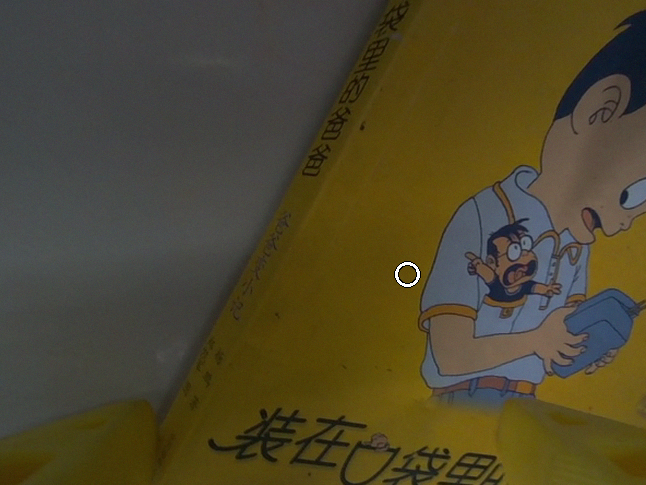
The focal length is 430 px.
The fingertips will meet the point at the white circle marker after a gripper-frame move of 0.017 m right, 0.029 m up and 0.013 m forward.
